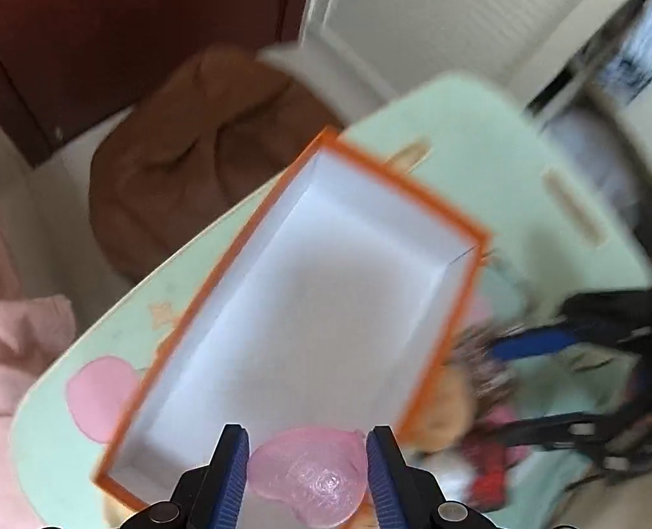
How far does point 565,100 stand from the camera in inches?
24.37

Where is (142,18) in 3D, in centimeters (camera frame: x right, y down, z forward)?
(-37.7, -56.2, 67.9)

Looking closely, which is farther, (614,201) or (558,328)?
(614,201)

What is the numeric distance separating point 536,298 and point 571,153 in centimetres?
59.8

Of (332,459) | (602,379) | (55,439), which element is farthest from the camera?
(602,379)

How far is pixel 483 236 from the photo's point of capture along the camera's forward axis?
0.25 meters

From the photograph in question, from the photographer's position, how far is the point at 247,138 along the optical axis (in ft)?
2.20

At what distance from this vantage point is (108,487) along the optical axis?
164 mm

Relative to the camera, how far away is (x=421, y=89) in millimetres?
371

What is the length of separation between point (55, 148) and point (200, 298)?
3.032 feet

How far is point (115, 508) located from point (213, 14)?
3.270 ft

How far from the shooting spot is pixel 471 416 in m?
0.24

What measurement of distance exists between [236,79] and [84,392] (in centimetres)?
63.3

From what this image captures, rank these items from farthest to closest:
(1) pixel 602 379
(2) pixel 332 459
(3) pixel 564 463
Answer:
(1) pixel 602 379 > (3) pixel 564 463 > (2) pixel 332 459

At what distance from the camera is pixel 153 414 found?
0.21 meters

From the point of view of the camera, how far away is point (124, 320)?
24.5cm

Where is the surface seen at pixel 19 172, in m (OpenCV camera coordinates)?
(-0.718, -0.263, 0.728)

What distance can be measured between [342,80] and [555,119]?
583 mm

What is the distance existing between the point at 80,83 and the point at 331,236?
80.9 cm

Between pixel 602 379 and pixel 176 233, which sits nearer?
pixel 602 379

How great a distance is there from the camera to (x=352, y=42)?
3.147ft

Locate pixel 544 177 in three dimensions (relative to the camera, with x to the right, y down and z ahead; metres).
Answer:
(0.226, -0.099, 0.365)

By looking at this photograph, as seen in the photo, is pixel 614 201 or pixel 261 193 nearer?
pixel 261 193
